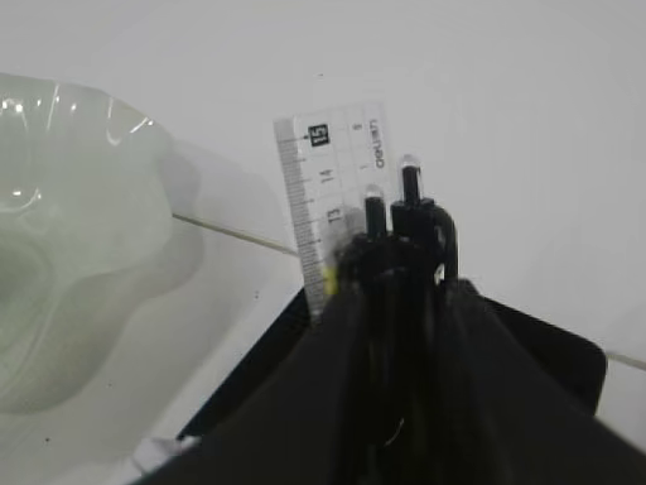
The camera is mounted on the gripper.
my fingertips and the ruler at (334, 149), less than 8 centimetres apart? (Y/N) Y
